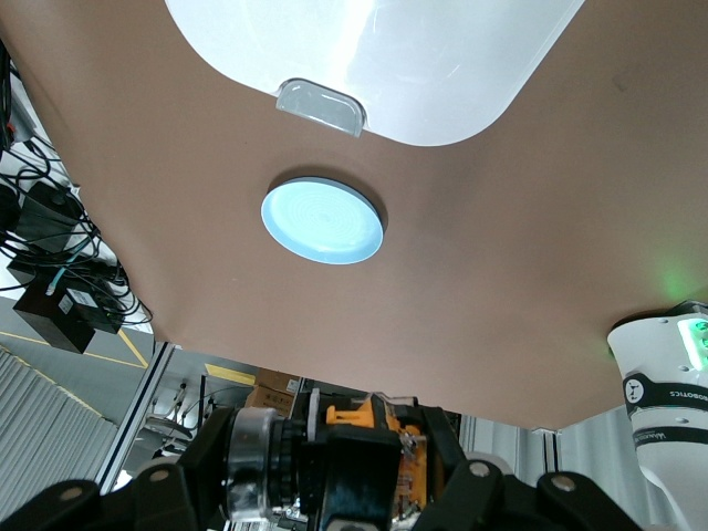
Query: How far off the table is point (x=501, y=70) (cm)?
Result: Roughly 15.0 cm.
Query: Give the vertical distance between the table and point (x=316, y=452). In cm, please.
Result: Roughly 39.0 cm.
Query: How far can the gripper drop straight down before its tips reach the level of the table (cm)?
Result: Roughly 37.4 cm.
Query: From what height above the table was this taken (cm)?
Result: Roughly 41.5 cm.
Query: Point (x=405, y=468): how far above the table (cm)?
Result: Roughly 38.9 cm.
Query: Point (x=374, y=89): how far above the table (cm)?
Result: Roughly 15.2 cm.
